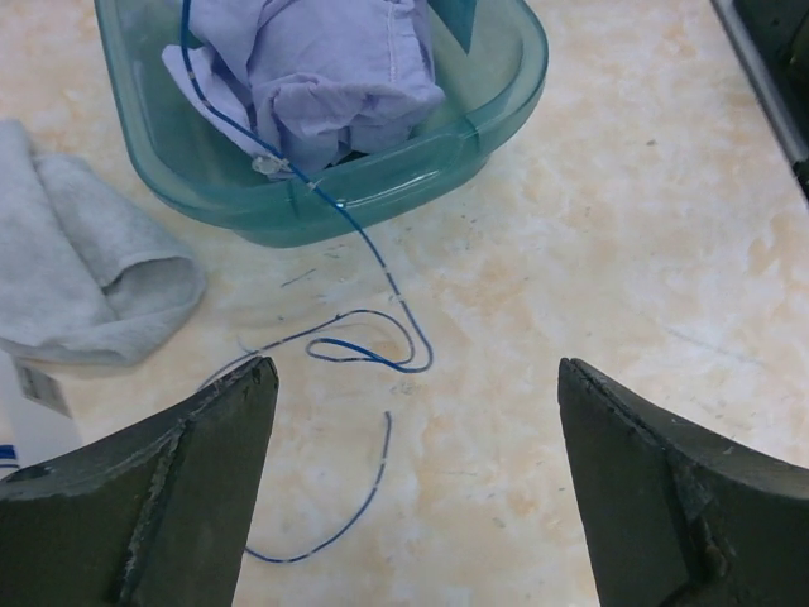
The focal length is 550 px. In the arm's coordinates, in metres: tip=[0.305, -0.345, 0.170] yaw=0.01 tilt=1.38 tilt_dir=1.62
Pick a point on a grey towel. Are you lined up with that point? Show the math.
Grey towel: at (23, 266)
Going straight down, the gripper lands at: (464, 483)
Error right in the image ≈ -0.255 m
Error up in the image ≈ 0.120 m
Image right, in the arm's axes = (cos(yaw), sin(yaw)) = (cos(0.01), sin(0.01)) = (1.000, 0.010)
Image up, in the arm's axes = (-sin(yaw), cos(yaw)) = (-0.010, 1.000)
Move = error right * image right + error up * image up = -0.255 * (1.000, 0.010) + 0.120 * (-0.010, 1.000) = (-0.256, 0.117) m
New position = tip + move = (0.305, -0.345) + (-0.256, 0.117) = (0.049, -0.228) m
Length of the move = sqrt((-0.256)^2 + 0.117^2) = 0.281 m
Lined up (within 0.02 m)? 0.281 >= 0.02, so no
